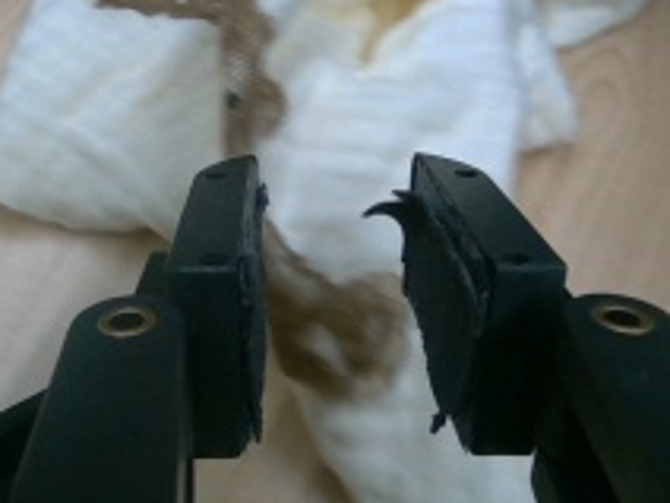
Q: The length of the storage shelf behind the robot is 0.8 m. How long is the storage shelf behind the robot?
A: The storage shelf is 0.8 m long.
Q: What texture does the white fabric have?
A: Crinkled, with fine ridges
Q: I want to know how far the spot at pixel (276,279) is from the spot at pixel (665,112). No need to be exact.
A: 146 mm.
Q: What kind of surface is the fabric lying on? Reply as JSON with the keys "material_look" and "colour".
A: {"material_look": "wood", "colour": "light brown"}
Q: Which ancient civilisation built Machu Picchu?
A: The Inca
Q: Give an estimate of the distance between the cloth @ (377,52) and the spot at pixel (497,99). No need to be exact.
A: 28 mm.
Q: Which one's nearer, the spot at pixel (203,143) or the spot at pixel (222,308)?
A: The spot at pixel (222,308).
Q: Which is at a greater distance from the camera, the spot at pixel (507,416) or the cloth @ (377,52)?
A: The cloth @ (377,52).
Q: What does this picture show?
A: Two black gripper jaws with worn, peeling pads are held open above a crumpled white fabric item with brown lace-like trim.
